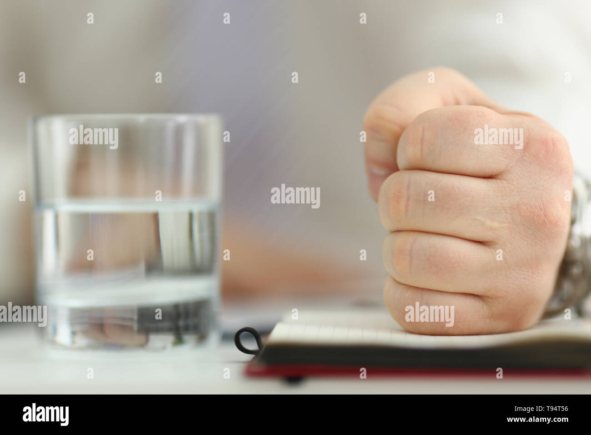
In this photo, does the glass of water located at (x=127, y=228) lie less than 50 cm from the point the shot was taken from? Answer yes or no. yes
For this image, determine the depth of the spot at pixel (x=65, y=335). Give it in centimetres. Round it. 34 cm
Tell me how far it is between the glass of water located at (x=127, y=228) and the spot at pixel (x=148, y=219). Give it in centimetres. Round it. 1 cm
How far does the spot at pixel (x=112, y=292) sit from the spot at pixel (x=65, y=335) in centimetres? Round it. 3 cm
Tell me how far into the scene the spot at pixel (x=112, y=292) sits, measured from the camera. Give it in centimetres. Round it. 33 cm
